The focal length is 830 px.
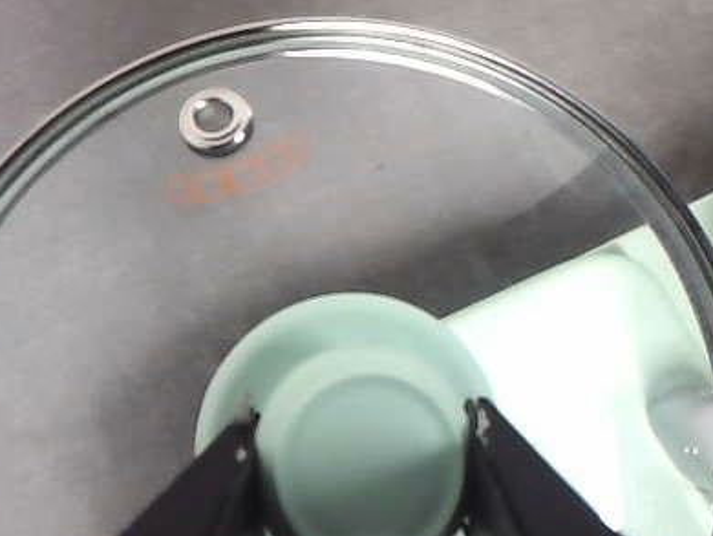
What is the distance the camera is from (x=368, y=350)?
4.44 inches

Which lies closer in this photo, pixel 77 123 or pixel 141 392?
pixel 77 123

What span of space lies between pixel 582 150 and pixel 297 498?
0.09 metres

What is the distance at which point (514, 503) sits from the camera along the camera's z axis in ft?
0.30

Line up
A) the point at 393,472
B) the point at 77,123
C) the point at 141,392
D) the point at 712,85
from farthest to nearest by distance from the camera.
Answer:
1. the point at 712,85
2. the point at 141,392
3. the point at 77,123
4. the point at 393,472

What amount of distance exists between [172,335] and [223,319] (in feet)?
0.08

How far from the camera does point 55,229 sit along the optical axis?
40.8 centimetres

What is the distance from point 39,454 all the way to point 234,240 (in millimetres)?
132

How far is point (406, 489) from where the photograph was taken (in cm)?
10.7

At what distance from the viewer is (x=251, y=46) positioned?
152 mm

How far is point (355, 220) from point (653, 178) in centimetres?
25.9

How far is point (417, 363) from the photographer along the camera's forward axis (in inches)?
4.48

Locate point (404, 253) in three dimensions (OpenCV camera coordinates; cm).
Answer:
(2.4, -0.7, 40.7)

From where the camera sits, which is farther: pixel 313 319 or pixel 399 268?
pixel 399 268

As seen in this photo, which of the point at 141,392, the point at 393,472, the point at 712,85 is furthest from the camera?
the point at 712,85

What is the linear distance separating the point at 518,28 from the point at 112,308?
0.819 feet

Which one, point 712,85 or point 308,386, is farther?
point 712,85

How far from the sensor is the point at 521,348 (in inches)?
12.39

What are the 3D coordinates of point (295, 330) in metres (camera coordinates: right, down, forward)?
(-0.009, 0.009, 0.123)

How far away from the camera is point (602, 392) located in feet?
1.03

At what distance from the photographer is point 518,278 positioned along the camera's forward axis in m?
0.40

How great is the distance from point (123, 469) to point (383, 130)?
20.2 centimetres

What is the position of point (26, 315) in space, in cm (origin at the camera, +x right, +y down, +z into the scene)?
(-15.6, 2.2, 39.6)
